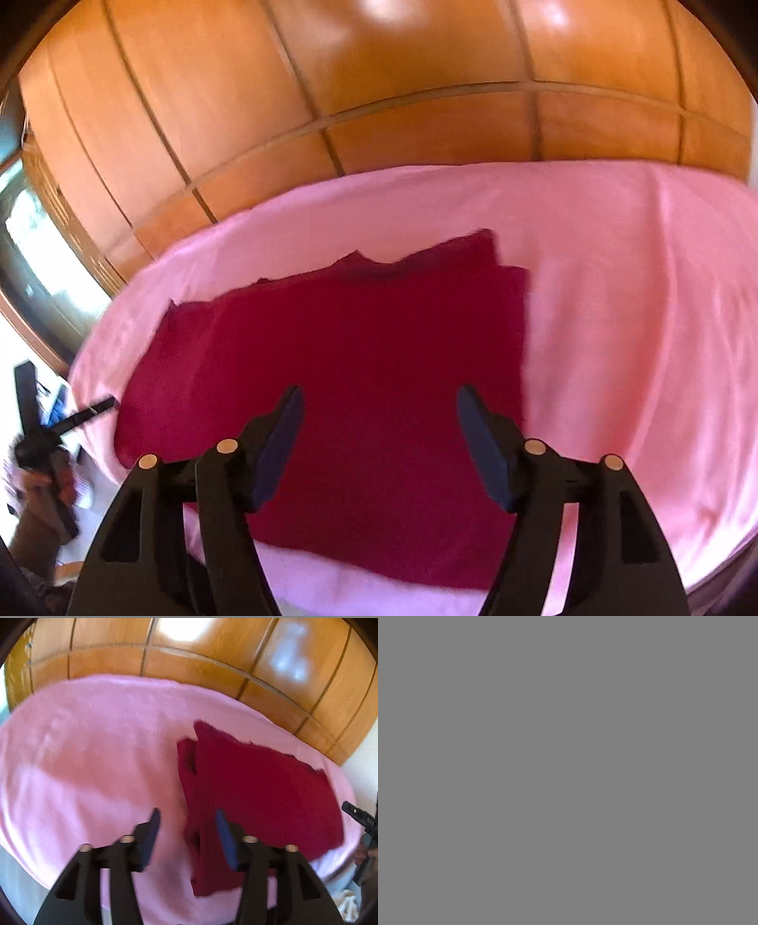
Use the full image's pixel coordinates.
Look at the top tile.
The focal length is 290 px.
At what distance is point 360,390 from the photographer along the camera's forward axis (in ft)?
0.69

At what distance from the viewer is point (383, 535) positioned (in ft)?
0.47

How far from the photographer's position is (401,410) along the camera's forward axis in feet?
0.63

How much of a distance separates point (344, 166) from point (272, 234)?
0.655 feet

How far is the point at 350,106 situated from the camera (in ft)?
1.38

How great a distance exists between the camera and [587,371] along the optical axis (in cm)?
17.2

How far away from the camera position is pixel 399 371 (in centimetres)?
21.3

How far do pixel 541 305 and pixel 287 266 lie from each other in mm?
309

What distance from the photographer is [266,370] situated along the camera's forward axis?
9.82 inches

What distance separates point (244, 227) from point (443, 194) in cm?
40.4

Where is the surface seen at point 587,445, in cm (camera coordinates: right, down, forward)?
(13.2, 8.1, 14.1)

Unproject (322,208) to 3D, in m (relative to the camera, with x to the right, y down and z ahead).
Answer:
(-0.099, -0.186, 0.469)

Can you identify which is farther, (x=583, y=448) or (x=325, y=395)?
(x=325, y=395)

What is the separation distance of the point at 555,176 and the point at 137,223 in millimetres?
1130

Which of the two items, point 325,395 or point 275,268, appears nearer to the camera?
point 325,395

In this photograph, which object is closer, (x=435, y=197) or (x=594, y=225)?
(x=594, y=225)

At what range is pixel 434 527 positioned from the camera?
14.0 cm
